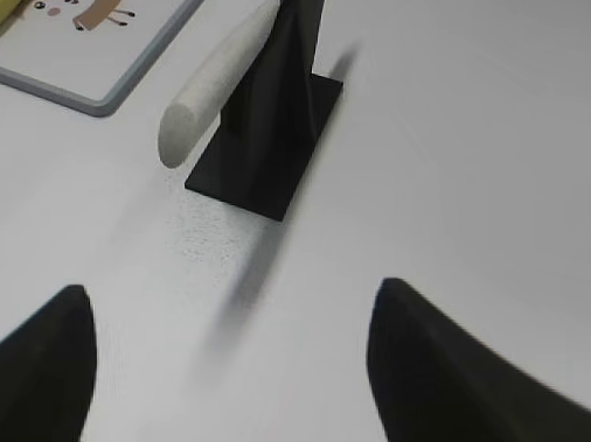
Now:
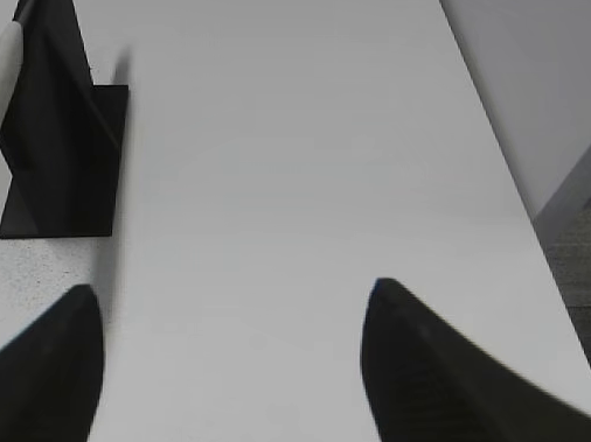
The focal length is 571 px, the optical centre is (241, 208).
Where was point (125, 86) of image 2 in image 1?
[340, 83]
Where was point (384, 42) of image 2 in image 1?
out of view
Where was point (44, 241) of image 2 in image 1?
[221, 204]
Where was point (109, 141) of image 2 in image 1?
[310, 131]
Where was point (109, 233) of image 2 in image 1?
[280, 218]
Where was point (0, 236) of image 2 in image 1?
[186, 185]
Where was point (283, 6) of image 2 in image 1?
[532, 48]
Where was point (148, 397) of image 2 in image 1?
[268, 386]
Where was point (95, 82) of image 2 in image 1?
[313, 70]
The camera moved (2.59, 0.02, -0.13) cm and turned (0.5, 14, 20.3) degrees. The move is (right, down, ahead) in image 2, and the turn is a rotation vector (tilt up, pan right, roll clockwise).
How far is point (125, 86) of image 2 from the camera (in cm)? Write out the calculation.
Same point in image 1: (340, 83)
Lens distortion: small
Without the rotation = (340, 83) rotated by (-0.5, -14, -20.3) degrees = (154, 87)
Disparity in x = 154 - 125 = 29 px
Pixels from centre = 154 - 241 = -87 px
Depth = (focal length * move right - pixels from centre * move ahead) / disparity = (571 * 2.59 - (-87) * (-0.13)) / 29 = (1478.89 - 11.31) / 29 = 1467.58 / 29 = 50.6 cm
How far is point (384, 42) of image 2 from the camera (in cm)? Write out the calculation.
Same point in image 1: out of view, so can't triangulate
Depth: about 54.4 cm
